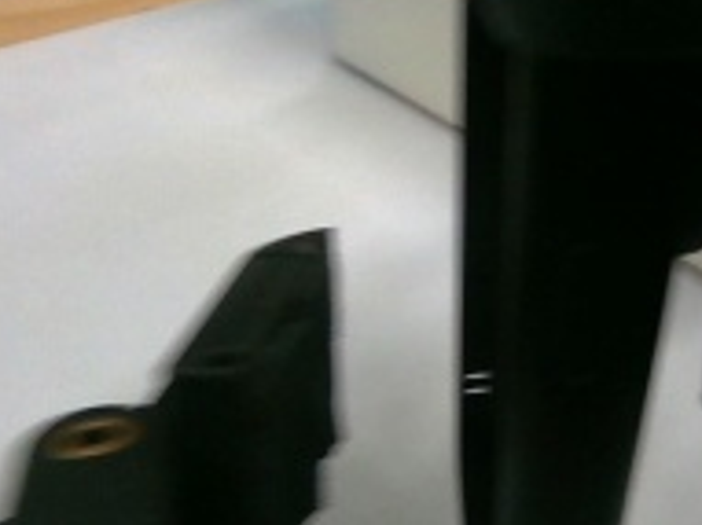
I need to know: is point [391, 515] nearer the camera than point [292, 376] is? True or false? False.
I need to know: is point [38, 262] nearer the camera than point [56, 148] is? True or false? True.
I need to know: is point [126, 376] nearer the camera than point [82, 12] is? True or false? True.
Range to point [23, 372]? ~25.7 cm.
